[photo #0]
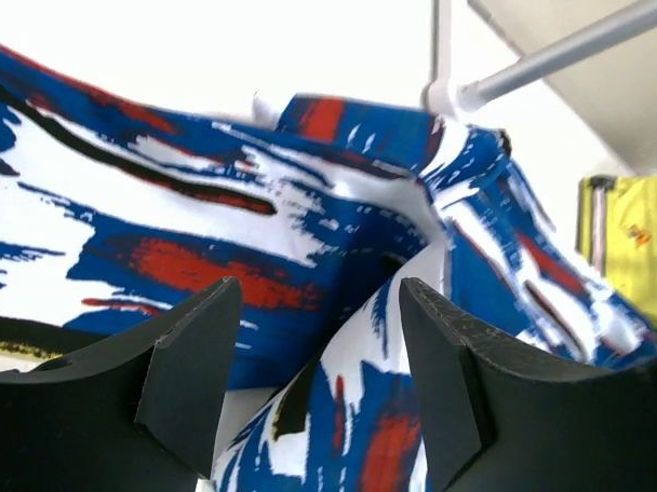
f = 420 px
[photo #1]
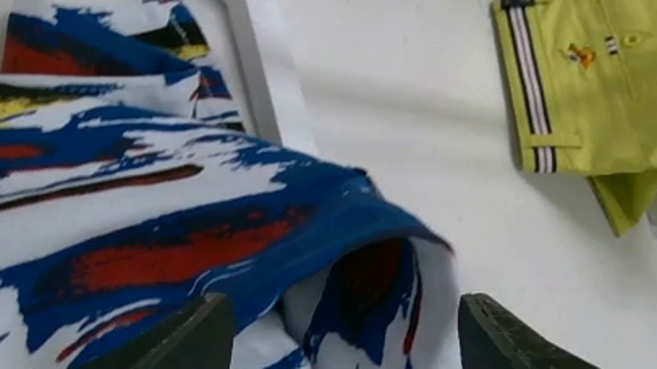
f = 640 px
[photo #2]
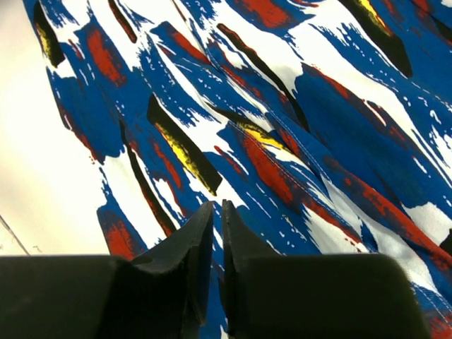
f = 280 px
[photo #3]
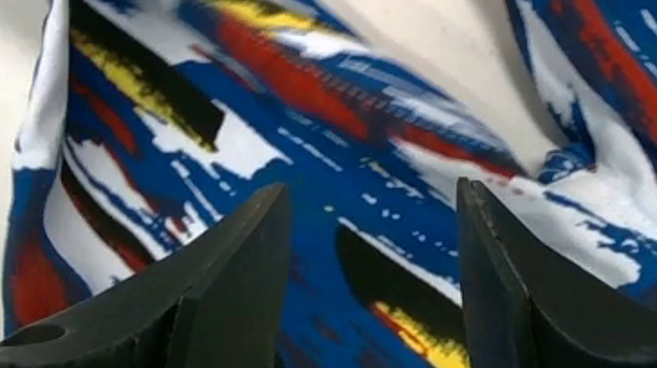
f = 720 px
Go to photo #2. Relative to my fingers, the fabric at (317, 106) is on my right.
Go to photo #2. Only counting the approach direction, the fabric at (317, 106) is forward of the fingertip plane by 13.0 centimeters.
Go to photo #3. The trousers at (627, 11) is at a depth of 28.3 centimeters.
